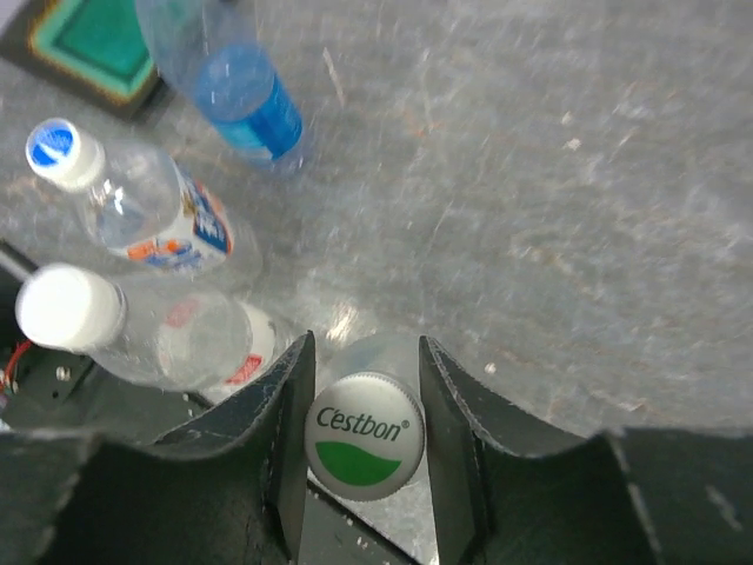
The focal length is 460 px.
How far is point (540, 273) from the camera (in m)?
0.369
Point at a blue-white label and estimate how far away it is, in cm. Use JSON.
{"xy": [206, 224], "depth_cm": 31.0}
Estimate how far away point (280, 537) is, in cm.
8.5
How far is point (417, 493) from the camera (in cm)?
34.7
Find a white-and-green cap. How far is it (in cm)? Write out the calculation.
Location: (365, 438)
Edges: (365, 372), (365, 500)
Span in pixels = 500 - 372 = 128 px
Physical span: about 3.1 cm
Distance = focal length * physical span / span in pixels = 460 * 3.1 / 128 = 11.1 cm
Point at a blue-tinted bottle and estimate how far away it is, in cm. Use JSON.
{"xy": [240, 99], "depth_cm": 30.9}
